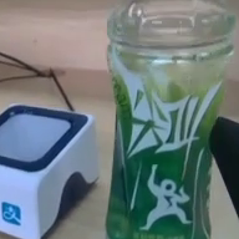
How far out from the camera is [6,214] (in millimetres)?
308

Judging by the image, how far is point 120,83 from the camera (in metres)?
0.235

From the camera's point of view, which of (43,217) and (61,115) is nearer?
(43,217)

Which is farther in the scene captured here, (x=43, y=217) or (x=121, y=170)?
(x=43, y=217)

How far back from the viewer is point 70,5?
0.697 m

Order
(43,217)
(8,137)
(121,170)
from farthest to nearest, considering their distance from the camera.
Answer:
(8,137)
(43,217)
(121,170)

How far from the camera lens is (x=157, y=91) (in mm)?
223

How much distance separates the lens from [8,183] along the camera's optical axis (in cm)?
29.9

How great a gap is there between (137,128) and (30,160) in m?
0.119

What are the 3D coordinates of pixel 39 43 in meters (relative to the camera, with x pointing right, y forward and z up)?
(-0.150, 0.747, 0.142)

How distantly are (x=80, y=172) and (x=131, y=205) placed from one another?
102mm

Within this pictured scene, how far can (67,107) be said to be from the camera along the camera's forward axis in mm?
575

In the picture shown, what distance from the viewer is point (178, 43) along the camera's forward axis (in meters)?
0.214

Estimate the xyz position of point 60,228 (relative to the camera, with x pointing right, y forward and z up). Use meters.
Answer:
(-0.050, 0.335, -0.092)

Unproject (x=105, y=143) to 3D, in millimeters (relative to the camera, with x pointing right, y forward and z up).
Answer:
(-18, 469, -28)

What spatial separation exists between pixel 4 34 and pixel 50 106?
10.53 inches

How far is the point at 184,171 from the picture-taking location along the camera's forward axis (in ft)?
0.818

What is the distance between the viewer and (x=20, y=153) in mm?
328

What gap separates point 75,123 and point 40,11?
417mm

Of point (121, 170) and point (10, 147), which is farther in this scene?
point (10, 147)

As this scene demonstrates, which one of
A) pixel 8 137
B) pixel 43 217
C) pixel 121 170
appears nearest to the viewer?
pixel 121 170

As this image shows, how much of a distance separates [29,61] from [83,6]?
0.509ft

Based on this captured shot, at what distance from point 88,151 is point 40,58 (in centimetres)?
43.5
